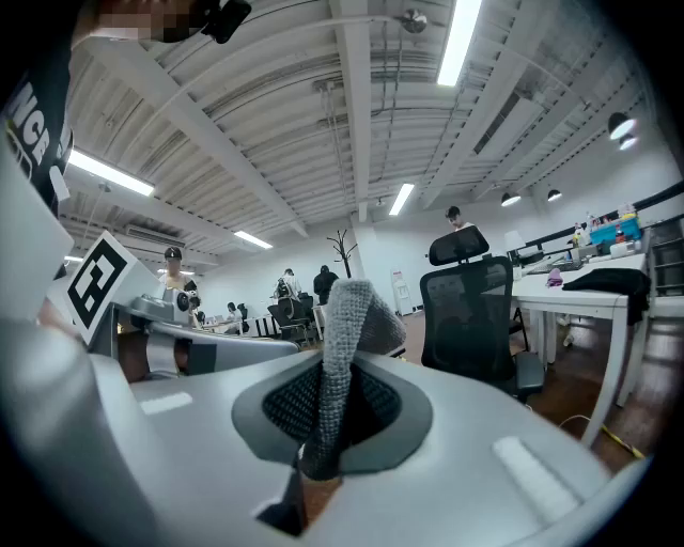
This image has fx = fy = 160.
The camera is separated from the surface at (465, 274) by seventy-three centimetres.
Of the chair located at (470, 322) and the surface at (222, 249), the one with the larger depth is the surface at (222, 249).
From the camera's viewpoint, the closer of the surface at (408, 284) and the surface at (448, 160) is the surface at (448, 160).
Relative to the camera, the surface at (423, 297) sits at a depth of ninety centimetres.
